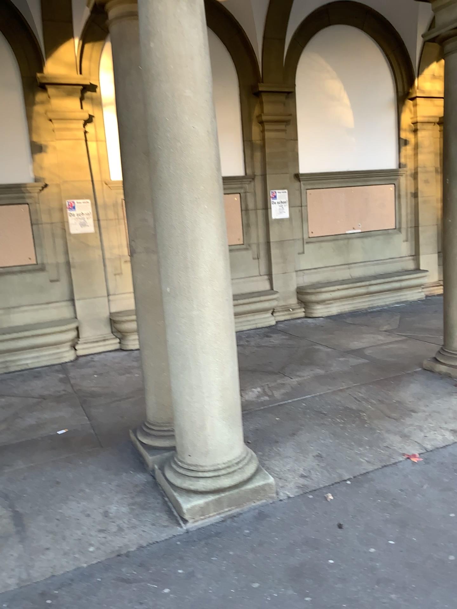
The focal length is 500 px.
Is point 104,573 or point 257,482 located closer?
point 104,573

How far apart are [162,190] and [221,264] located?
514 millimetres

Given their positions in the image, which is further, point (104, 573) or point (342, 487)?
point (342, 487)

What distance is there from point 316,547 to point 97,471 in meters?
1.61

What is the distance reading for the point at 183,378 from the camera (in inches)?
112

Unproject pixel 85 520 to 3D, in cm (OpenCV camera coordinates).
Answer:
(-80, 127, 286)

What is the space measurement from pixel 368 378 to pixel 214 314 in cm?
252

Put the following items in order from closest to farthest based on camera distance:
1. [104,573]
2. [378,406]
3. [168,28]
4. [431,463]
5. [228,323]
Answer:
[104,573], [168,28], [228,323], [431,463], [378,406]

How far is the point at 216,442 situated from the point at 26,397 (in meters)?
2.66

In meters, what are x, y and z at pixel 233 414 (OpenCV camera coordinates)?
(0.03, 0.68, 2.97)

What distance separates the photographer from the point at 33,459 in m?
3.67

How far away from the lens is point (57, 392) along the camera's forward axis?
4.95 metres

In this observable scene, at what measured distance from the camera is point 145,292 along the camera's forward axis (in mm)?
3367

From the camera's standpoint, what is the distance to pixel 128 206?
3363mm

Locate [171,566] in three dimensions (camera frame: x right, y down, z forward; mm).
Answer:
(-270, 1291, 2428)

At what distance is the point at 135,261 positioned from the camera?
11.2 feet

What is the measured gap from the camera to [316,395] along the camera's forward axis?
451 cm

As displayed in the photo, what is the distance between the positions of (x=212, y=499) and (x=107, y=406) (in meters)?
2.00

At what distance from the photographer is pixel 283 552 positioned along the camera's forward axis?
2.48 metres

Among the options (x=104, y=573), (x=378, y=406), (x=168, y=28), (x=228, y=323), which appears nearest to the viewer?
(x=104, y=573)

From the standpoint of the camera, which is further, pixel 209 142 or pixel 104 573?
pixel 209 142

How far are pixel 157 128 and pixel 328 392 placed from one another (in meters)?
2.88

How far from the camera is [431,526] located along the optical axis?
2.59 meters
